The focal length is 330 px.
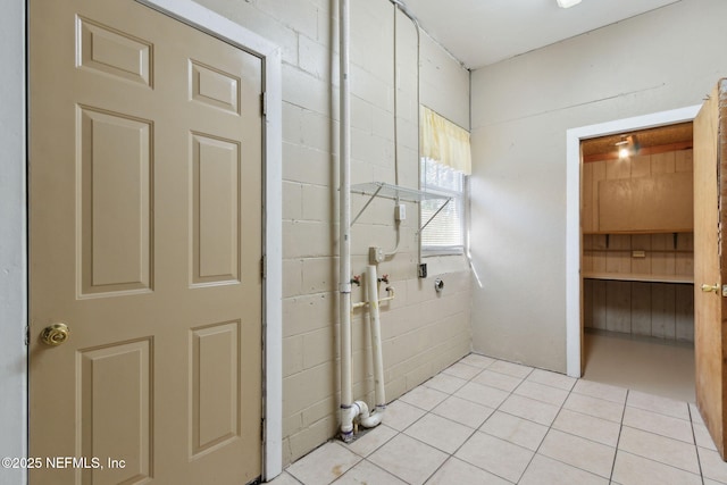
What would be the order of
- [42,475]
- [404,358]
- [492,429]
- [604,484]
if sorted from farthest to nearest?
[404,358], [492,429], [604,484], [42,475]

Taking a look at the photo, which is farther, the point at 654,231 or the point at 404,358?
the point at 654,231

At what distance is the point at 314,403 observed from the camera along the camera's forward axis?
76.7 inches

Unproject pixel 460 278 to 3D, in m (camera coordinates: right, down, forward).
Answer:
(1.00, 0.38, 3.40)

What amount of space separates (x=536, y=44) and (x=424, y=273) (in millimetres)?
2401

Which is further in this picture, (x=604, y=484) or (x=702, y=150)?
(x=702, y=150)

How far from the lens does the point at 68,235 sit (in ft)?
3.79

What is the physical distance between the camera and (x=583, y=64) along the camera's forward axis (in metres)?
2.91

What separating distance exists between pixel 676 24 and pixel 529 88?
105 centimetres

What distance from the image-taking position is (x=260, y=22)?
5.55 ft

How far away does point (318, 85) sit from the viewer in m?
1.97

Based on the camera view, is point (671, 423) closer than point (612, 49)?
Yes

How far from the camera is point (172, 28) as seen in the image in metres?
1.39

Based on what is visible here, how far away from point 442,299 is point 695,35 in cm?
278

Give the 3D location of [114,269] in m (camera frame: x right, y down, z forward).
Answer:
(-0.95, 0.10, 1.25)

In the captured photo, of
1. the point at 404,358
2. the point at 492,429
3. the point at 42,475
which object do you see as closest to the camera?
the point at 42,475

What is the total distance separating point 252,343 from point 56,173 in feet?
3.45

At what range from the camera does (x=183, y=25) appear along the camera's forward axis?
4.66ft

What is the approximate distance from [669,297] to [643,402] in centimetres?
243

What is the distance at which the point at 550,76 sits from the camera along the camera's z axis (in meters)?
3.08

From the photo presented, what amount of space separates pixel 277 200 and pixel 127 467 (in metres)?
1.28

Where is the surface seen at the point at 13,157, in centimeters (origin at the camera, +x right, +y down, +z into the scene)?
(-111, -27, 104)

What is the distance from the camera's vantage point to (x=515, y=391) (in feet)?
8.82
